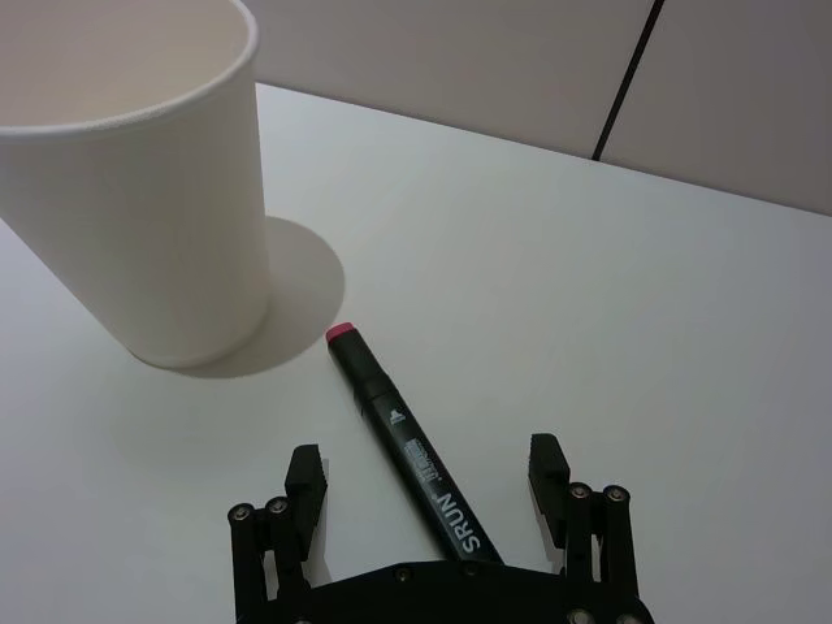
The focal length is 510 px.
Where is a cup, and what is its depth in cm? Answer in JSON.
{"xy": [131, 185], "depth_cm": 12.2}
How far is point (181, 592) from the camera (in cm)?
15.7
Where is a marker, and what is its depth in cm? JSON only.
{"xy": [446, 512], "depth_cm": 16.2}
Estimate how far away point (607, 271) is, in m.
0.25
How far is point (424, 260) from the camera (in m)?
0.25
